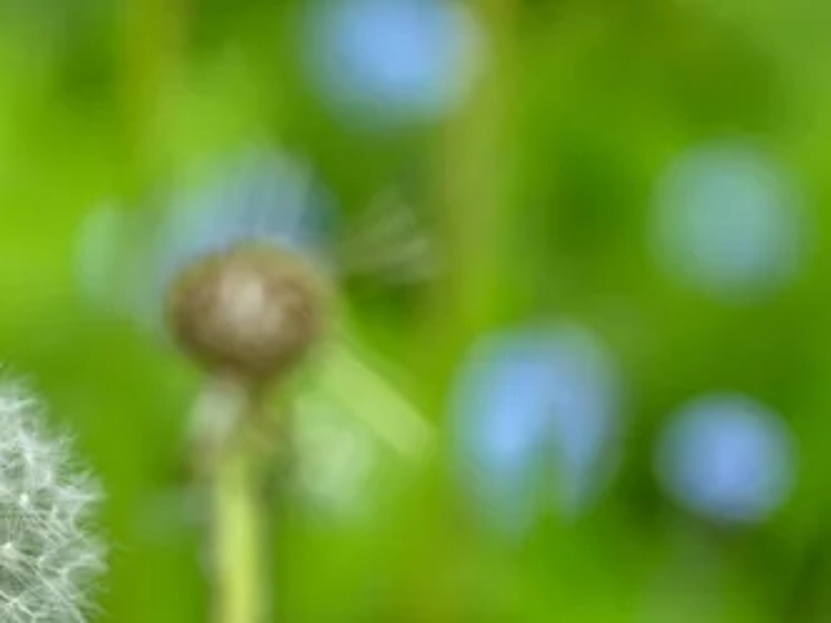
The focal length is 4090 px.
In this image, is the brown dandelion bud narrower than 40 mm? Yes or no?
Yes.
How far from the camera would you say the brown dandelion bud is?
About 490 mm.
